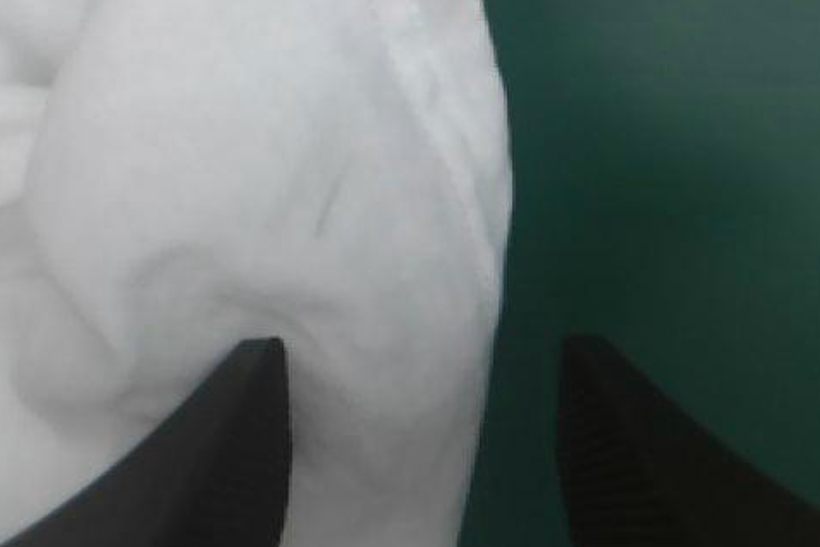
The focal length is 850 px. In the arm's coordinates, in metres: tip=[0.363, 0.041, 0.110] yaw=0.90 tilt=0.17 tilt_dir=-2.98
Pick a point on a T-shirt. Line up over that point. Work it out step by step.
T-shirt: at (337, 198)
Where the gripper would land: (421, 365)
Error right in the image: about -0.013 m
Error up in the image: about 0.026 m
Image right, in the arm's axes = (cos(yaw), sin(yaw)) = (cos(0.90), sin(0.90)) = (0.622, 0.783)
Image up, in the arm's axes = (-sin(yaw), cos(yaw)) = (-0.783, 0.622)
Move = error right * image right + error up * image up = -0.013 * (0.622, 0.783) + 0.026 * (-0.783, 0.622) = (-0.028, 0.006) m
Goal = tip + move = (0.363, 0.041) + (-0.028, 0.006) = (0.335, 0.047) m
Length of the move = sqrt((-0.028)^2 + 0.006^2) = 0.029 m
Already lined up (within 0.02 m)? 0.029 >= 0.02, so no
